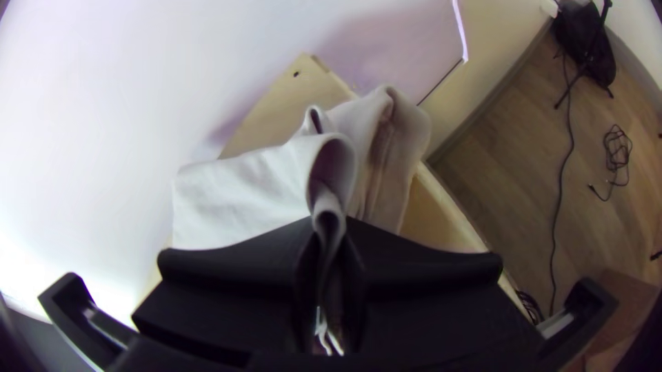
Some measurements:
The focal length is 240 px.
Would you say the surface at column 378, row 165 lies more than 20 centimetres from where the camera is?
no
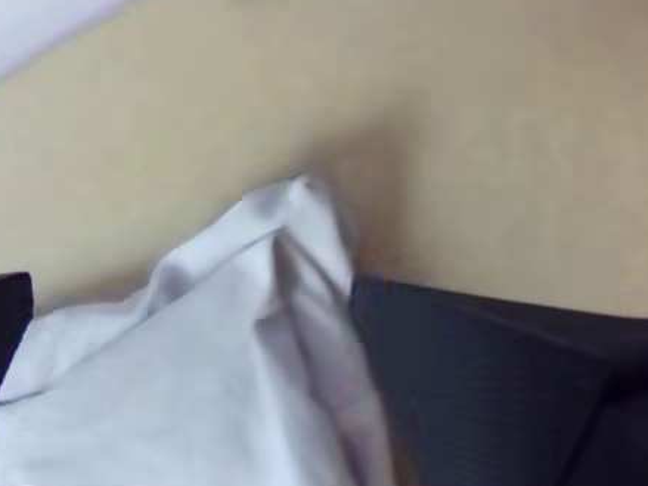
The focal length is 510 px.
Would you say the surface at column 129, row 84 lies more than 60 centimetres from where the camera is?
no
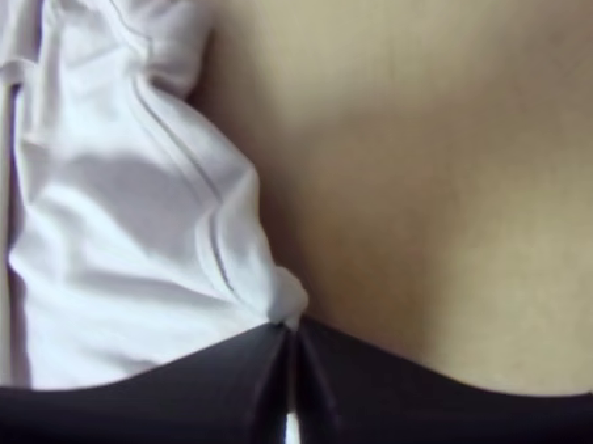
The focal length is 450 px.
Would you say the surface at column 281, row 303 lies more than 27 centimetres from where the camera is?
no
